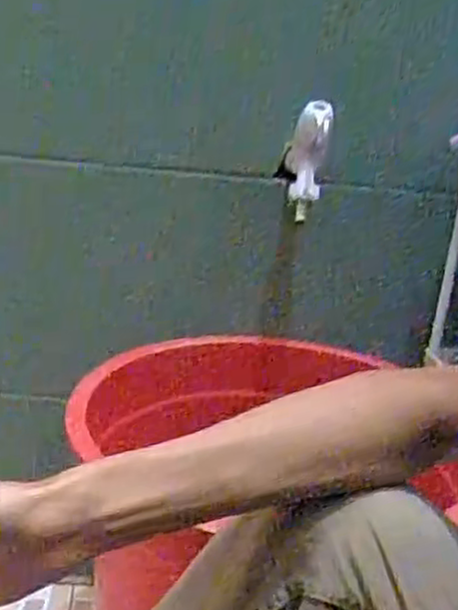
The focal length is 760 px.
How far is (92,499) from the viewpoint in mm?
410

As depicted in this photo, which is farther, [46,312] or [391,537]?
[46,312]

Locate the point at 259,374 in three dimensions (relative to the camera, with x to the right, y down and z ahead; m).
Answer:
(0.039, 0.089, 0.970)

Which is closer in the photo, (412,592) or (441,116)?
(412,592)

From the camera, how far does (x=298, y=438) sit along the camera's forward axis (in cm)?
46.6

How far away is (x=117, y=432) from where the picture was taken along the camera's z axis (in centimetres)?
88.2

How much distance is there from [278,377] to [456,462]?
1.672 feet

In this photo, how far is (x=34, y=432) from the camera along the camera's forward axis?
905mm

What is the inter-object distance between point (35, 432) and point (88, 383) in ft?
0.352

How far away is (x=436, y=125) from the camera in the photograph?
847 mm

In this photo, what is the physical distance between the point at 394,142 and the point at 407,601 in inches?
20.98

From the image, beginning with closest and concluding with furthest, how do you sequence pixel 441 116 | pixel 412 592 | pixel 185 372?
pixel 412 592
pixel 441 116
pixel 185 372

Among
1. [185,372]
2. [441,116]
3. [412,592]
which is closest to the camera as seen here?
[412,592]

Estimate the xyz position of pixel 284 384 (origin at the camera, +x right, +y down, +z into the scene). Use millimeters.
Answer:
(72, 103, 986)

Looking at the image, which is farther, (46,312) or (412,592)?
(46,312)

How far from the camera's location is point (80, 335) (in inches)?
36.94

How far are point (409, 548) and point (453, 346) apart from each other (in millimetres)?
525

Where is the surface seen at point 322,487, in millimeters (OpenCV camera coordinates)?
(59, 114, 473)

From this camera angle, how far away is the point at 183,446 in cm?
44.5

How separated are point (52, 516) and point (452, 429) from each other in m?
0.251

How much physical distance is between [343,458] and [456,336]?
1.731 feet

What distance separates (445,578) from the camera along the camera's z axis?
46.1 centimetres

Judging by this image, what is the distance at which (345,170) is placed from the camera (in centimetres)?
86.2
